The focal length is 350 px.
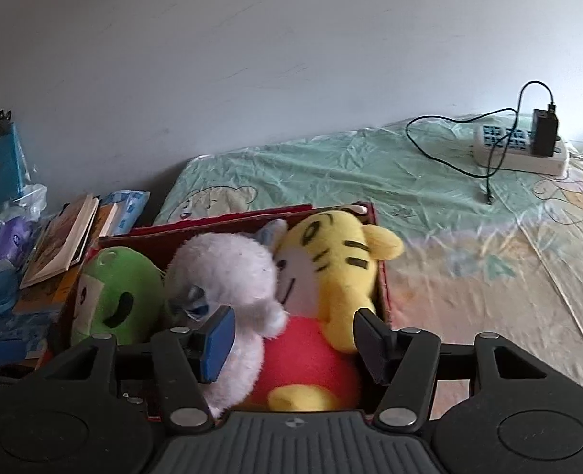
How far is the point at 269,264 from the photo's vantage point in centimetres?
23.2

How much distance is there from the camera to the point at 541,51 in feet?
1.633

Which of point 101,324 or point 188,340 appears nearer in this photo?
point 188,340

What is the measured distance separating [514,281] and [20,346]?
2.352 ft

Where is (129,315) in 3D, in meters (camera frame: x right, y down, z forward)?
(-0.116, 0.057, 0.234)

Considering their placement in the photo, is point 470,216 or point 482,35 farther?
point 482,35

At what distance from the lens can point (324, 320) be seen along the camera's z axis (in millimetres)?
229

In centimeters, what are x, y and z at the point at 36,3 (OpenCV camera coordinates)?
(-52.6, -47.2, 47.0)

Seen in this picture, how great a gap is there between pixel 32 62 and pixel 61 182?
323mm

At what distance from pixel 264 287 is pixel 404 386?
157 millimetres

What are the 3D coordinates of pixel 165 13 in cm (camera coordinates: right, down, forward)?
(-22.7, -39.5, 51.7)

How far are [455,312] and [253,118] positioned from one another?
50.4 cm

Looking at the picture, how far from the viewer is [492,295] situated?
1.131ft

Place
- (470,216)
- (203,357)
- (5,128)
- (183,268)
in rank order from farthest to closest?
(5,128) → (470,216) → (183,268) → (203,357)

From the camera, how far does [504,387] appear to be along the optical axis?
0.061m

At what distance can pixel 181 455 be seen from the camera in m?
0.048

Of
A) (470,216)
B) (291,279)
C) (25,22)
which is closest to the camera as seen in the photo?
(291,279)

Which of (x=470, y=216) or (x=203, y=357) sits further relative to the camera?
(x=470, y=216)

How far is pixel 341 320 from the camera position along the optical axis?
21.8cm

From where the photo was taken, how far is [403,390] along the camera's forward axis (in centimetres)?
6.6

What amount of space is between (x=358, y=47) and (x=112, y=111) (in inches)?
19.97

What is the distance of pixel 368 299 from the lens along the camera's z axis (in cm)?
22.5

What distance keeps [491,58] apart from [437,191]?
0.315 m
